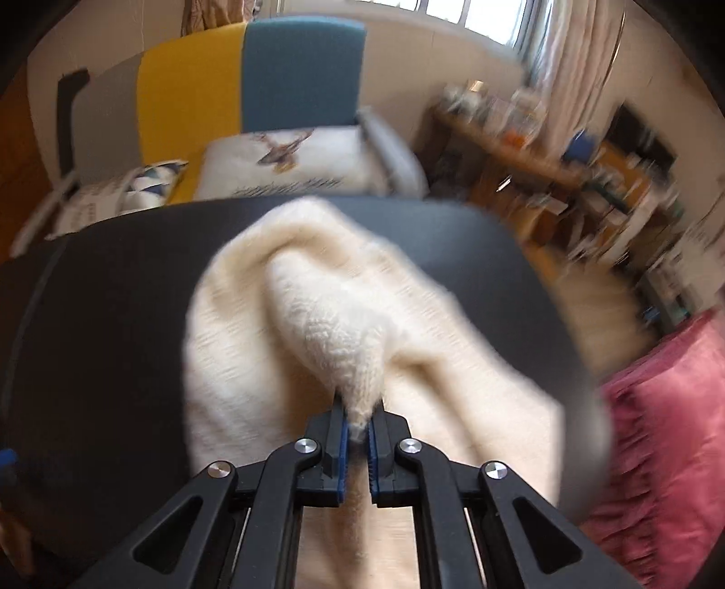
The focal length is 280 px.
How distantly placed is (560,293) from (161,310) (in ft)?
4.627

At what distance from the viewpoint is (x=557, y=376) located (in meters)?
0.277

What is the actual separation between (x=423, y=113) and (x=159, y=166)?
105.0 centimetres

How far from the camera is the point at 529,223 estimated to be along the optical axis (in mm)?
861

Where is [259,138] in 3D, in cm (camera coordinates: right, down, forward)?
(-26.4, -49.5, 62.7)

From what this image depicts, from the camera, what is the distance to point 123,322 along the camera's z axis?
251 mm

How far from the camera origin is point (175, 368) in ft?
0.768

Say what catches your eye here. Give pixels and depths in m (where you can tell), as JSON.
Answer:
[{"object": "deer-print cushion", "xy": [291, 163], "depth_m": 0.620}, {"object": "cream knitted sweater", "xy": [325, 318]}, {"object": "black round table", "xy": [113, 294]}, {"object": "cluttered wooden desk", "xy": [519, 154], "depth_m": 0.681}]

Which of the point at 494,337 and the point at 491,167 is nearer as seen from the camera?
the point at 494,337

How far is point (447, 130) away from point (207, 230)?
1121 mm

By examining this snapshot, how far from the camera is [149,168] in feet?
1.931

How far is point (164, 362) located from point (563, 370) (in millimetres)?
463

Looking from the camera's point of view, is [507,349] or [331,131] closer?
[507,349]

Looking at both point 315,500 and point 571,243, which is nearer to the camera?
point 315,500

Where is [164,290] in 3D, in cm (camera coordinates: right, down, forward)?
(-23.3, -3.4, 28.3)

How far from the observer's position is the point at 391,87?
2.797 ft

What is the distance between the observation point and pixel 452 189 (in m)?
1.086

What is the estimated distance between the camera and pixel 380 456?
75 millimetres
